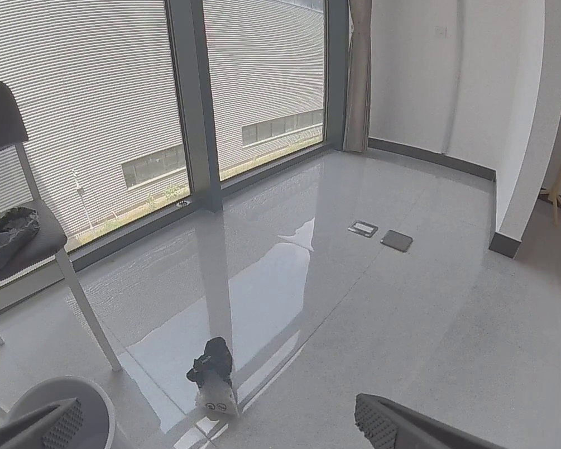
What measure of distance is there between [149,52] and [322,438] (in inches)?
59.57

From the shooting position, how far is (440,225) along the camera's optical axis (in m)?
1.461

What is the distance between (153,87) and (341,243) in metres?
1.086

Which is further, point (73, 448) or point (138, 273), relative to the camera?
point (138, 273)

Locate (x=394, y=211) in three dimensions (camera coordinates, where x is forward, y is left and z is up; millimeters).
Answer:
(1567, -621, 77)

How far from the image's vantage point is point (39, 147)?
0.828 metres

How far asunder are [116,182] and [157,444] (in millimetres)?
1054

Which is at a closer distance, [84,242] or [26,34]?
[26,34]

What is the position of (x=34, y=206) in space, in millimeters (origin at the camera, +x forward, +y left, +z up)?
(585, 635, 64)

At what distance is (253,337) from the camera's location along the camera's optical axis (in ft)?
2.661

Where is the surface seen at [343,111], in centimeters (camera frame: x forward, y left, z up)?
(237.4, -53.5, 93.0)

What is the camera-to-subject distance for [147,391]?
614 mm

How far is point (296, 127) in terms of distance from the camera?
2.178 m

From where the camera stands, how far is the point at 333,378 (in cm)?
70.4

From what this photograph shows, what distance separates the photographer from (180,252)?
1161mm

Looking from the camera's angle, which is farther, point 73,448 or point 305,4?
point 305,4

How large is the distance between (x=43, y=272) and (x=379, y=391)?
33.27 inches

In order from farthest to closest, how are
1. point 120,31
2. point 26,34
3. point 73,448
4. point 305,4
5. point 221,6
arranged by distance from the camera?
point 305,4, point 221,6, point 120,31, point 26,34, point 73,448

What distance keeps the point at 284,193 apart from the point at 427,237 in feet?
2.610

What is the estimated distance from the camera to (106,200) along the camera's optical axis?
112.1 centimetres

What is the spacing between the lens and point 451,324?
0.881 meters

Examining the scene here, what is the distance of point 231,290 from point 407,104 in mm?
2207

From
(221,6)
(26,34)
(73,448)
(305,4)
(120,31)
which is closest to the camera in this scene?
(73,448)
